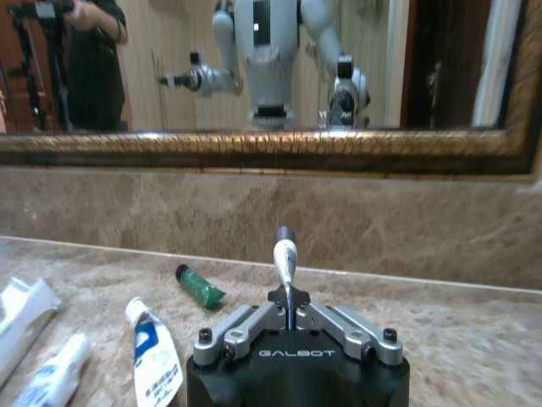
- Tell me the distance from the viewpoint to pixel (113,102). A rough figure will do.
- About 160 cm.
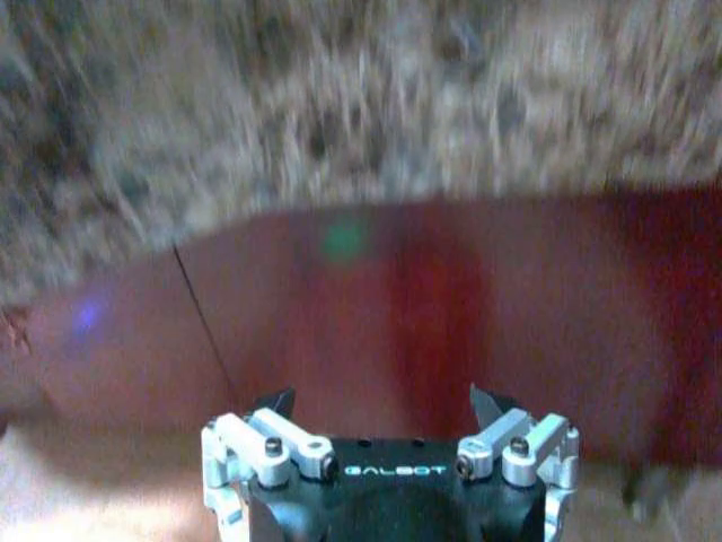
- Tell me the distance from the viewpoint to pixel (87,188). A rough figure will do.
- About 34 cm.
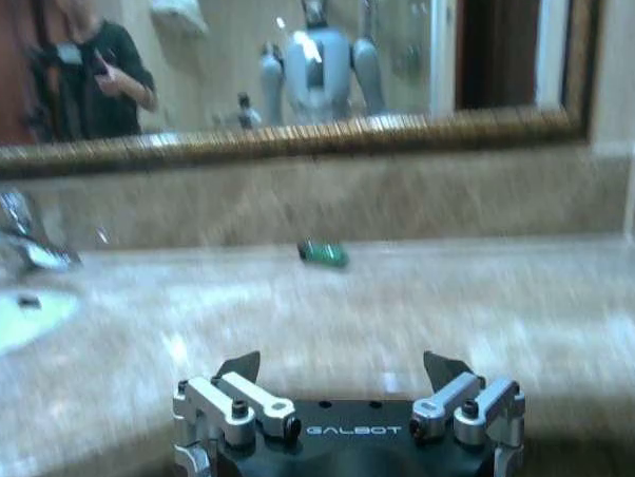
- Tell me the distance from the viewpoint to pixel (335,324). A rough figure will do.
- About 40 cm.
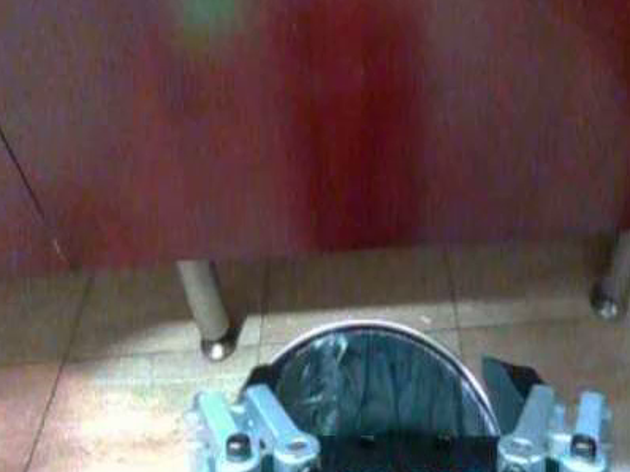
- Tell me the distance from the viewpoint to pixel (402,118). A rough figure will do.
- About 51 cm.
